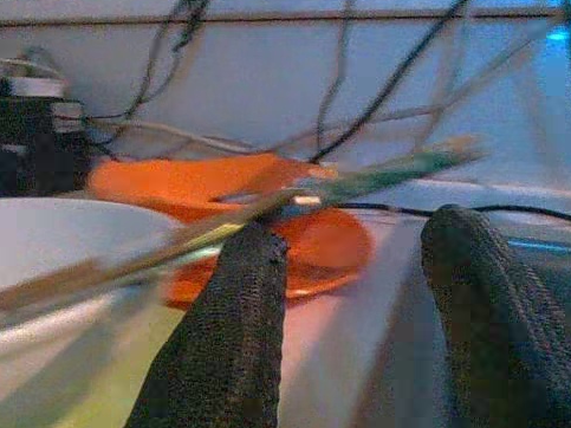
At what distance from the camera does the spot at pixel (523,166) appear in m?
The distance from the camera to the spot at pixel (523,166) comes out to 0.43 m.
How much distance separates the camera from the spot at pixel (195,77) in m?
Looking through the camera, the spot at pixel (195,77) is about 0.53 m away.
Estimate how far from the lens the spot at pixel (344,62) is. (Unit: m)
The spot at pixel (344,62) lies at roughly 0.46 m from the camera.
